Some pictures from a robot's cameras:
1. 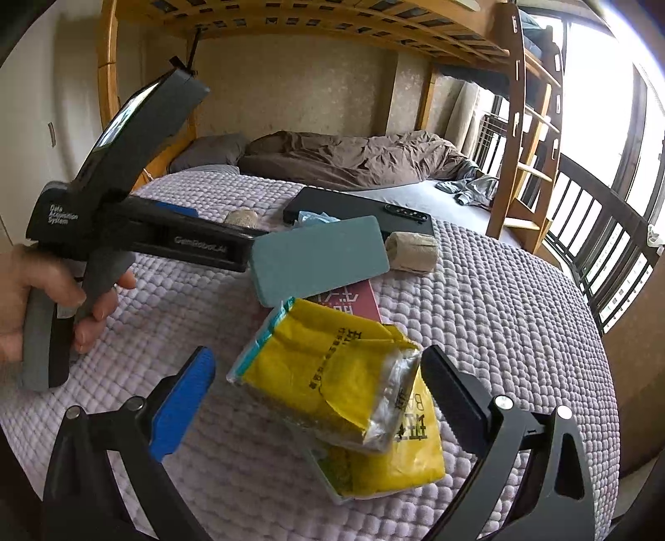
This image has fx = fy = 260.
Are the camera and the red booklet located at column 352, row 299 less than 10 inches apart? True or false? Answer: true
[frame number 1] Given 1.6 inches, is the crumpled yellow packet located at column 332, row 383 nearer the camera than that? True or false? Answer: false
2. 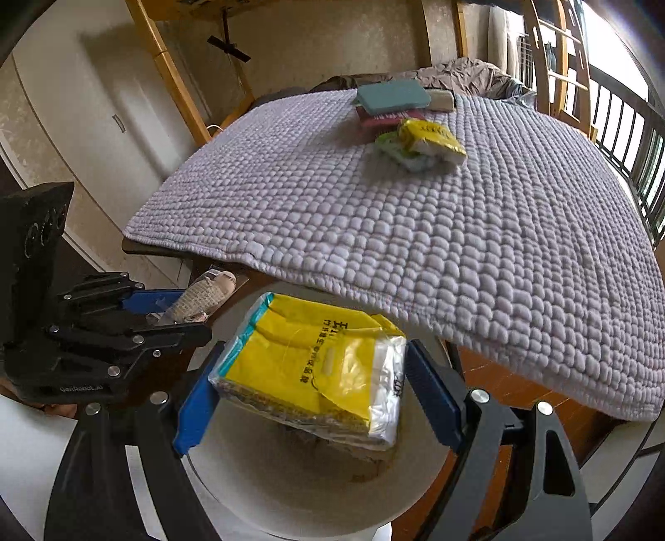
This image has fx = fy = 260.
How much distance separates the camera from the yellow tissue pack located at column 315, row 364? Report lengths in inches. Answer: 3.8 inches or so.
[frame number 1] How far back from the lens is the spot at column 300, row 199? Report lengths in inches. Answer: Its depth is about 10.8 inches.
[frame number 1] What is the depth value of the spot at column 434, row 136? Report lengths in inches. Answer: It's 68.4 inches away.
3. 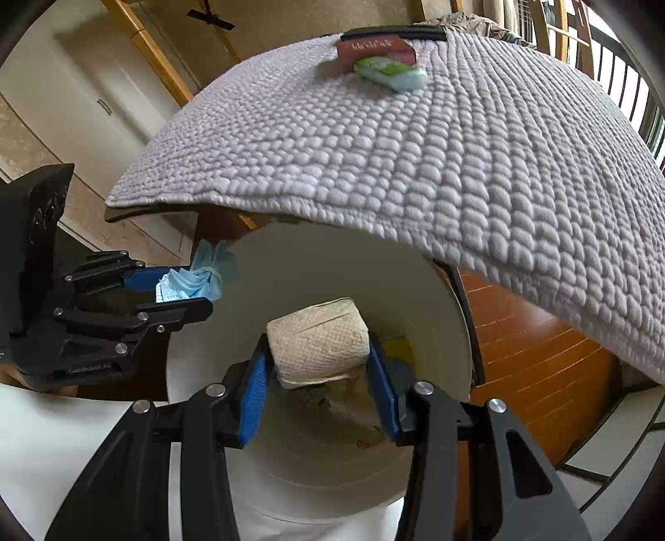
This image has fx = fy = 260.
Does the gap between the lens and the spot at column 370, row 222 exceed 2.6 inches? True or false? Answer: true
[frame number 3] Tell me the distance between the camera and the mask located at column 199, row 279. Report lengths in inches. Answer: 6.3 inches from the camera.
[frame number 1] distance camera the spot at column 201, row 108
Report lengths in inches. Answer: Roughly 60.6 inches.
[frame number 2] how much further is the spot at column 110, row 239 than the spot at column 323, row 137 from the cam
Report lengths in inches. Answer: Looks like 23.3 inches.
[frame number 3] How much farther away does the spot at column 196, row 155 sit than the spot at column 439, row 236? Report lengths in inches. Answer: The spot at column 196, row 155 is farther by 4.0 inches.
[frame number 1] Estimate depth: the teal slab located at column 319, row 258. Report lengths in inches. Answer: It's about 6.0 inches away.
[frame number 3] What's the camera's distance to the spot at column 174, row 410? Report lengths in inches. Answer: Looks like 2.7 inches.
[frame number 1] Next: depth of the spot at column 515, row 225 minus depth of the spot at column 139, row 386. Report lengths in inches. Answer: The spot at column 515, row 225 is farther by 32.3 inches.
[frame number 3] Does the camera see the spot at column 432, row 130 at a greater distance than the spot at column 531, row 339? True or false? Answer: false
